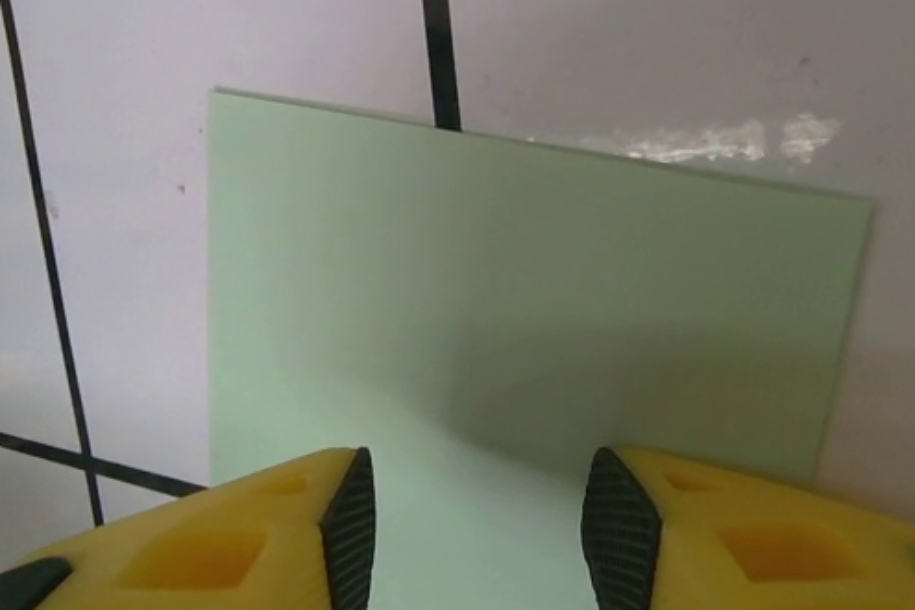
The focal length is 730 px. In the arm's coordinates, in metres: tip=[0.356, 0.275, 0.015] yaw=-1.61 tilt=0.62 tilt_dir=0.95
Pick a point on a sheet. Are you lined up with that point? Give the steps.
Sheet: at (531, 298)
Where the gripper would land if lowered straight down: (514, 462)
Offset right in the picture: about 0.003 m
Offset up in the picture: about 0.023 m
Picture right, in the arm's axes = (cos(yaw), sin(yaw)) = (cos(-1.61), sin(-1.61)) = (-0.039, -0.999)
Picture up, in the arm's axes = (-sin(yaw), cos(yaw)) = (0.999, -0.039)
Move = offset right * picture right + offset up * picture up = 0.003 * (-0.039, -0.999) + 0.023 * (0.999, -0.039) = (0.023, -0.004) m
Target = tip + move = (0.356, 0.275) + (0.023, -0.004) = (0.379, 0.271) m
Length of the move = sqrt(0.023^2 + (-0.004)^2) = 0.023 m
Lined up (within 0.02 m)? 0.023 >= 0.02, so no
